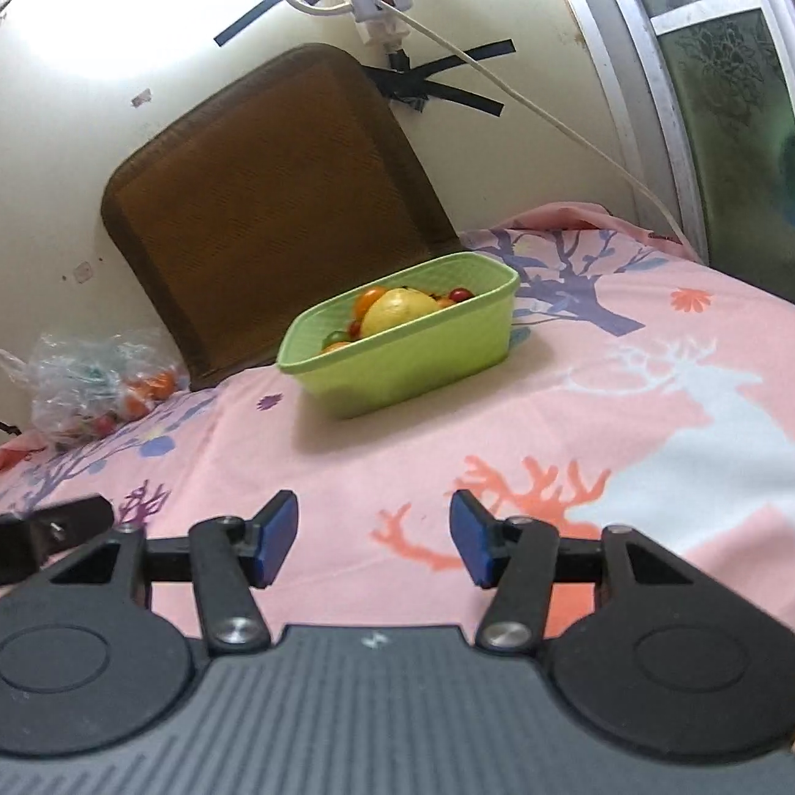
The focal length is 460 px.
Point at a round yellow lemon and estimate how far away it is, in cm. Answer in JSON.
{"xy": [400, 304], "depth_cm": 29.1}
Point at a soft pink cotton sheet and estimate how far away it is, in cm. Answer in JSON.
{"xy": [658, 395], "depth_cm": 19.5}
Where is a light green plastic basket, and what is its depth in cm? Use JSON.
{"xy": [431, 351], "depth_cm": 27.3}
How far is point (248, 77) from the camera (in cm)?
42.2
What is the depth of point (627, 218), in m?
0.498
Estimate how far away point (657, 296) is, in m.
0.278
